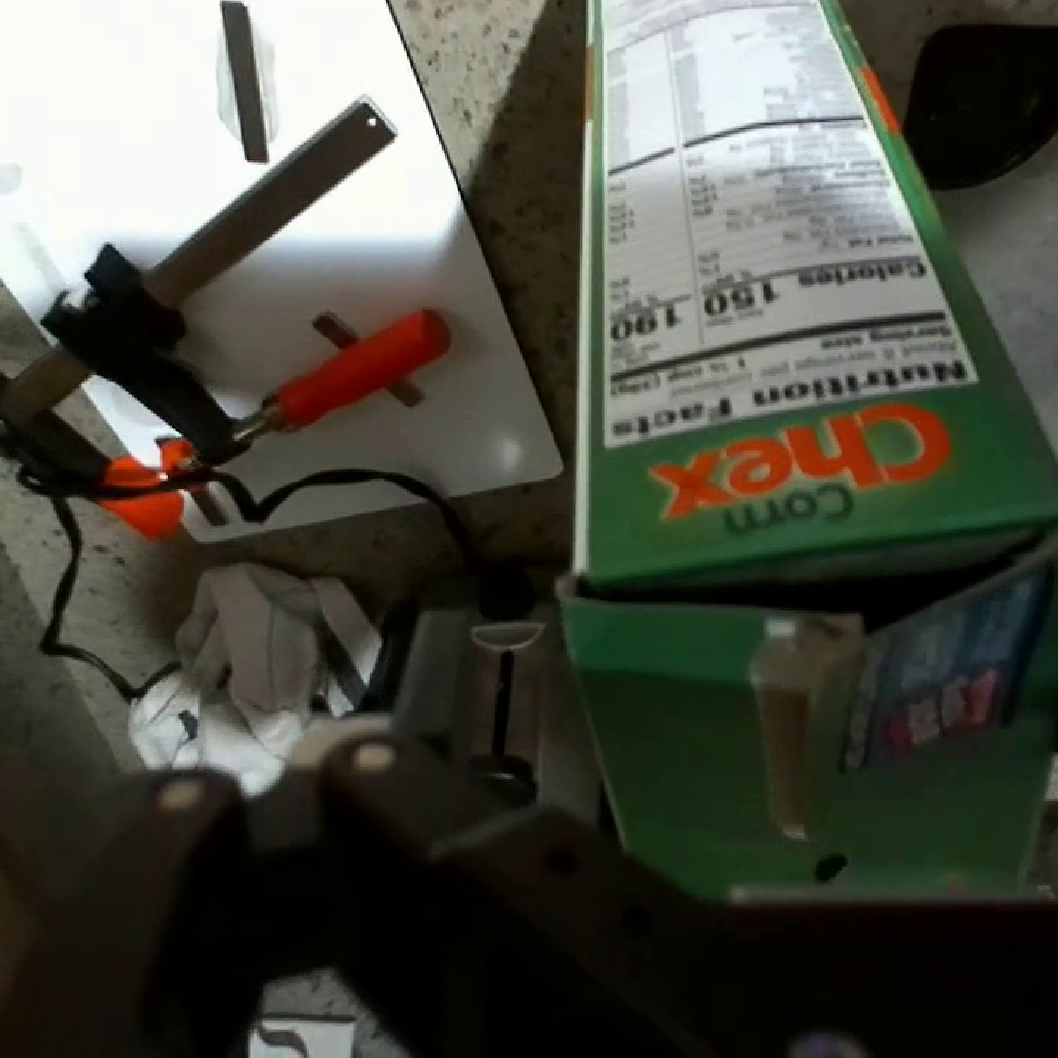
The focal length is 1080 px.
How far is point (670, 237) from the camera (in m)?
0.18
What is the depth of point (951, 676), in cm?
14.3
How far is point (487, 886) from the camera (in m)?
0.09
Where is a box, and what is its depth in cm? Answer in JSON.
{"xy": [825, 582], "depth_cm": 13.7}
